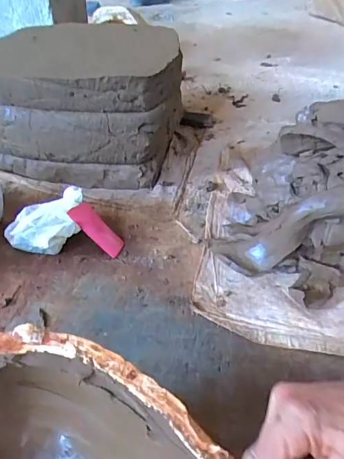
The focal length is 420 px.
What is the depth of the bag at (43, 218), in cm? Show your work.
Endpoints: (4, 236), (83, 199)
Actual size ~ 15.1 cm
Apparent size = sqrt((83 - 4)**2 + (236 - 199)**2) = 87 px
Distance from the camera = focal length * actual size / apparent size = 420 * 15.1 / 87 = 72.9 cm
